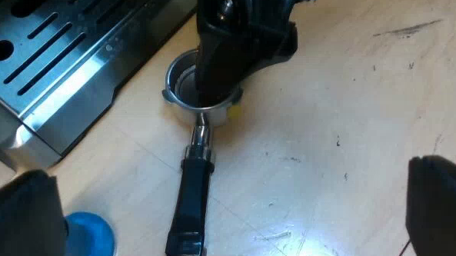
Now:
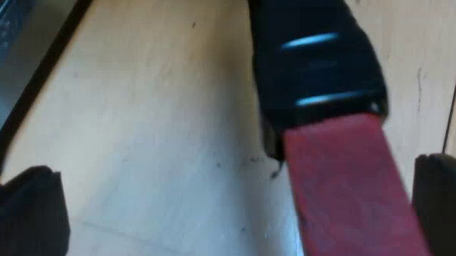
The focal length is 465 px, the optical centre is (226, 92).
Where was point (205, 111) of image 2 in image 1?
[268, 112]
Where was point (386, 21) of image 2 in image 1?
[427, 90]
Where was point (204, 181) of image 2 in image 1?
[253, 162]
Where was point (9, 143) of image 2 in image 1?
[122, 87]
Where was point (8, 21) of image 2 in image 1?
[153, 3]
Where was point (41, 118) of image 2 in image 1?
[149, 76]
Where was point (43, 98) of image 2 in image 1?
[154, 62]
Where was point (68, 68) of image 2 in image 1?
[178, 46]
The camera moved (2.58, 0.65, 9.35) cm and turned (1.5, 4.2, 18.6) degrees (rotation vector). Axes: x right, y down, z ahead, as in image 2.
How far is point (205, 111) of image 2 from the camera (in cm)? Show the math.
Same point in image 1: (268, 112)
Lens distortion: small
Corrected for the turn = (268, 112) rotated by (-1.5, -4.2, -18.6) degrees = (241, 115)
Shift in x = 241 - 205 = 36 px
Pixels from centre = 241 - 226 = 15 px
Depth = (focal length · move right - pixels from centre · move ahead) / shift = (465 · 2.58 - 15 · 9.35) / 36 = (1199.7 - 140.25) / 36 = 1059.45 / 36 = 29.4 cm
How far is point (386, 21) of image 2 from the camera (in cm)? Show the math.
Same point in image 1: (427, 90)
Lens distortion: small
Corrected for the turn = (427, 90) rotated by (-1.5, -4.2, -18.6) degrees = (379, 45)
Shift in y = 45 - 21 = 24 px
Pixels from centre = 45 - 92 = -47 px
Depth = (focal length · move down - pixels from centre · move ahead) / shift = (465 · 0.65 - (-47) · 9.35) / 24 = (302.25 - (-439.45)) / 24 = 741.7 / 24 = 30.9 cm
